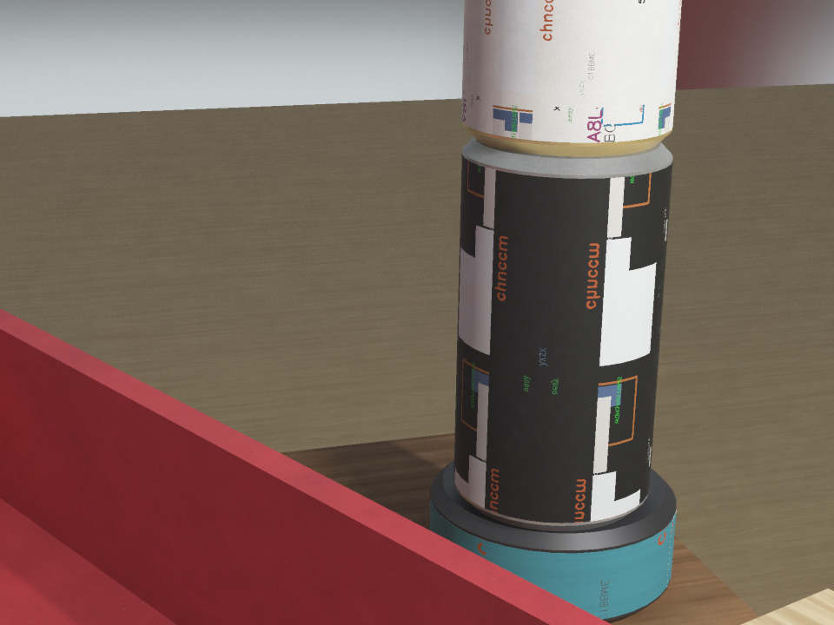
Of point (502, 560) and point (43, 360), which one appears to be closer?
point (502, 560)

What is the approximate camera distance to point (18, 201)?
3.570 m

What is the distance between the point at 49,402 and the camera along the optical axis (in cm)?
50.2

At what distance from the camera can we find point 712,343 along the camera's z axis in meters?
2.635

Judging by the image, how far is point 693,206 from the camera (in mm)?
3633

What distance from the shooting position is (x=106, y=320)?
8.875 feet

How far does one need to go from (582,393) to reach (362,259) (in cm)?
269.6

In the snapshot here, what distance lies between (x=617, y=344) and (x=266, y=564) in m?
0.125

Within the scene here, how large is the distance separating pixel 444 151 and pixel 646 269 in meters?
3.815

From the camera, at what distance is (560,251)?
1.404 ft

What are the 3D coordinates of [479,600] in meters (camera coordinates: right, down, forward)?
(0.015, 0.070, 0.346)

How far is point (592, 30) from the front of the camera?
41.0cm

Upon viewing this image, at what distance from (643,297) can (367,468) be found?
186 mm

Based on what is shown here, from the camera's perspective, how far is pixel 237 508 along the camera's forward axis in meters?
0.422

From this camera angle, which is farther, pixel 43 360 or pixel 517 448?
pixel 43 360

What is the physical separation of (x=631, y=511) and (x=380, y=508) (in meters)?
0.114

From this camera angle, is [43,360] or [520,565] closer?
[520,565]

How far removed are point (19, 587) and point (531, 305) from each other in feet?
0.660

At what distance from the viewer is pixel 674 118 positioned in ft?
15.721

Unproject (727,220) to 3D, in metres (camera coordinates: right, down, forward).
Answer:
(0.757, -0.224, 3.495)

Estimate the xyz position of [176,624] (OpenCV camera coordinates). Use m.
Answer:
(-0.078, 0.101, 0.464)
